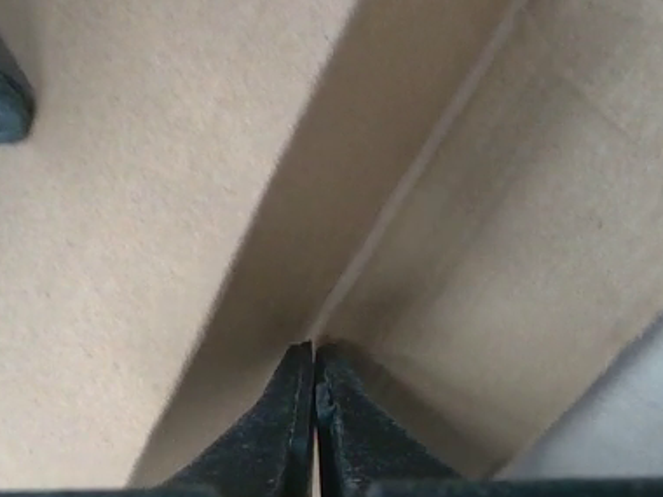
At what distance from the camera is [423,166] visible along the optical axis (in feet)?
0.405

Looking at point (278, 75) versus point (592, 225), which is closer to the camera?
point (278, 75)

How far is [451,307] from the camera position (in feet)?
0.420

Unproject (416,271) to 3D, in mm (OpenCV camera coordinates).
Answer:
(16, 4, 129)

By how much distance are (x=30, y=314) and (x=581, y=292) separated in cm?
9.8

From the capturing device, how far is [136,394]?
0.368ft

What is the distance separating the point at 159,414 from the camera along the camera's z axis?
4.35 inches

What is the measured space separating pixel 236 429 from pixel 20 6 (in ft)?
0.238

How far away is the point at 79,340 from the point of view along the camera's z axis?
117 mm

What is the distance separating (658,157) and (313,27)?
6.1 centimetres

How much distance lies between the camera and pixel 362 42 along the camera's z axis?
0.270 feet

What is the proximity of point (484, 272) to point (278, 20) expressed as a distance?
0.063 metres

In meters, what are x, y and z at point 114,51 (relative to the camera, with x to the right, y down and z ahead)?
(-0.030, -0.027, 0.096)

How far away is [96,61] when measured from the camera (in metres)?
0.099

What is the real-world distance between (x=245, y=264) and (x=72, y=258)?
3.5 centimetres

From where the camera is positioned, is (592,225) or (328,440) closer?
(328,440)

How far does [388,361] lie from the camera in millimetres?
137

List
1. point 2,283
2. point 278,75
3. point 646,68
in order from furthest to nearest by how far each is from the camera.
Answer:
1. point 2,283
2. point 646,68
3. point 278,75

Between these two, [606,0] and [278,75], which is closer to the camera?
[278,75]

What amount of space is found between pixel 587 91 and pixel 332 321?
6.5cm

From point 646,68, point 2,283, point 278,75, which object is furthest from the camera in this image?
point 2,283

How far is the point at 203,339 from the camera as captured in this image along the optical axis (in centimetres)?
10.3

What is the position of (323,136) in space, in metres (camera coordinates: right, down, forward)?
(-0.001, -0.014, 0.090)
